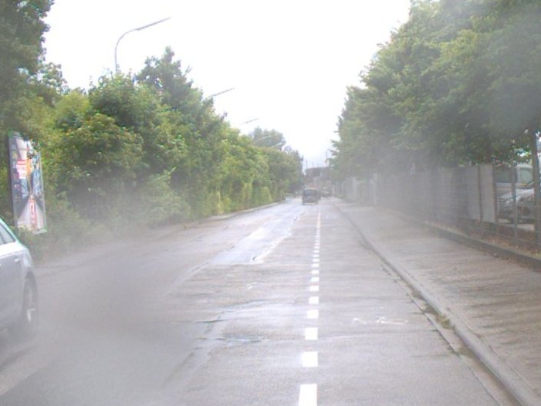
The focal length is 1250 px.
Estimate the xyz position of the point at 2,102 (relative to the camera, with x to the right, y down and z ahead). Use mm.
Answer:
(-7341, -2636, 34793)

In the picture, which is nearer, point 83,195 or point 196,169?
point 83,195

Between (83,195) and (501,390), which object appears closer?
(501,390)

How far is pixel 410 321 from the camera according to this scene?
44.4 ft

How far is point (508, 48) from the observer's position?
16.4 m

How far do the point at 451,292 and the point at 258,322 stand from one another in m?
3.48

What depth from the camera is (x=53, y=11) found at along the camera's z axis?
36.8m

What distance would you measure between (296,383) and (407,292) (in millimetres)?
7758

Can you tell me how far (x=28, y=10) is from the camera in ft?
124

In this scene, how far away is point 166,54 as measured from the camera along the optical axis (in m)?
71.3

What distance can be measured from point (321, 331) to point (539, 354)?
3.16m

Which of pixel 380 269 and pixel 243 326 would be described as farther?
pixel 380 269

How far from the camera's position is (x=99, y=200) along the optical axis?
166 ft

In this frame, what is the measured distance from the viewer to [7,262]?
1298 cm

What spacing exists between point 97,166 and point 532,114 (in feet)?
95.4

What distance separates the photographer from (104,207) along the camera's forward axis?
50.2 m

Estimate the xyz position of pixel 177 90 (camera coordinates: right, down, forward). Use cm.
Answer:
(-527, -610, 7129)

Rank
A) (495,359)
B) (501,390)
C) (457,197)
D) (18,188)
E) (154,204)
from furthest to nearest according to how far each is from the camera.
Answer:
(154,204), (18,188), (457,197), (495,359), (501,390)

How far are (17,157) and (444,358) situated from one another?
1045 inches

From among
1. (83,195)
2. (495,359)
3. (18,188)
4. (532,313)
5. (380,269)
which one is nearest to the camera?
(495,359)

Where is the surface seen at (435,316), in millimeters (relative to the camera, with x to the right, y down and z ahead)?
(1821, 1196, 13642)

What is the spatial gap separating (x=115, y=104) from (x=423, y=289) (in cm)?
3775

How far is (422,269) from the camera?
21.5m
